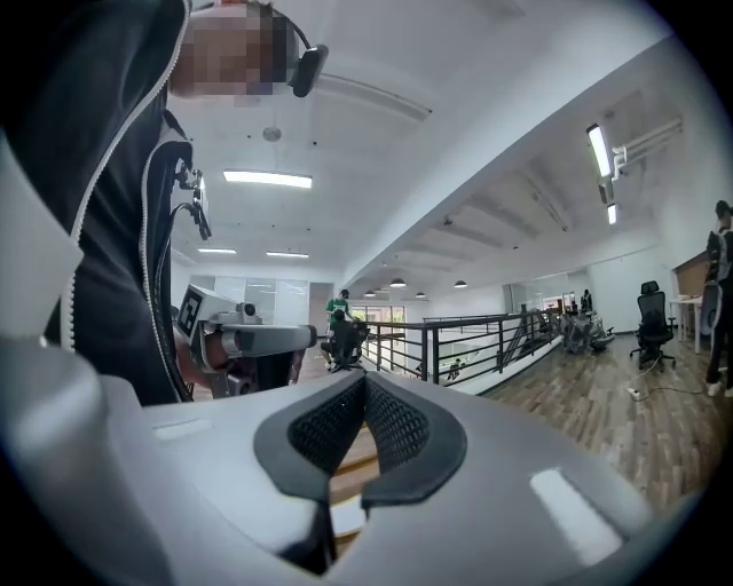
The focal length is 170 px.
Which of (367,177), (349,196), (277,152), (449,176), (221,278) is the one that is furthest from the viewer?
(221,278)

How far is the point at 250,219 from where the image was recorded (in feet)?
12.876

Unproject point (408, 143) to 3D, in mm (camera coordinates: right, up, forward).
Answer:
(583, 2027, 2033)

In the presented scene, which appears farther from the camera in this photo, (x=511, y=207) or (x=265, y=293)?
(x=265, y=293)

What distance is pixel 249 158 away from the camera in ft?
7.084

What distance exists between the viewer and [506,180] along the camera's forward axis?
2.479 m

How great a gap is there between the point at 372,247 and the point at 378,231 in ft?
1.091

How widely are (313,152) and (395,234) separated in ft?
6.182

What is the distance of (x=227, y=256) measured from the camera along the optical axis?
4.989 metres

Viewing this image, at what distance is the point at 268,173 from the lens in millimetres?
1741

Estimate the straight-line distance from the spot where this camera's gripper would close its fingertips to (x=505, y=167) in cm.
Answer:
163.6

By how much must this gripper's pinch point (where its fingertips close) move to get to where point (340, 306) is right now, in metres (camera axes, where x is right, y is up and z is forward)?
(-0.589, -0.422, 3.665)

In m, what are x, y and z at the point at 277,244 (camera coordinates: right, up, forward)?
(-3.064, 1.380, 5.416)

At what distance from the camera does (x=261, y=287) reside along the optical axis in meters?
5.233

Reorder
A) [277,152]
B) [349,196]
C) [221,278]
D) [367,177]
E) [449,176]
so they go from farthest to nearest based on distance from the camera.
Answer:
[221,278] → [349,196] → [367,177] → [277,152] → [449,176]

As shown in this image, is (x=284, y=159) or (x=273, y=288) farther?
(x=273, y=288)

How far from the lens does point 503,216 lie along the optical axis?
3570 millimetres

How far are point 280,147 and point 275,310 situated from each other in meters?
4.650

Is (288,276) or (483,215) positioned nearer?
(483,215)

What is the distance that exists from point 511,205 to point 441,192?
11.202 ft

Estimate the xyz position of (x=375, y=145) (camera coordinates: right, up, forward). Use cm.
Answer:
(11.4, 212.2, 221.4)

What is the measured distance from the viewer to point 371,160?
251.1cm

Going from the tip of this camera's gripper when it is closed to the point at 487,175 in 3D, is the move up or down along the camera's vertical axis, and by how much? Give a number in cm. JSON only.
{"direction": "up", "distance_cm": 91.4}

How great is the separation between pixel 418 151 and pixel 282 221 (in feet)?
12.497

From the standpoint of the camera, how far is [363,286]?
761.9cm

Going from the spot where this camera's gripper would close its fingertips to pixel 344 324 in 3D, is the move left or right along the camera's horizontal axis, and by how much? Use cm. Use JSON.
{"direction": "left", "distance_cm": 41.2}

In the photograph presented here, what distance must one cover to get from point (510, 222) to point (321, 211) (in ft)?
16.225
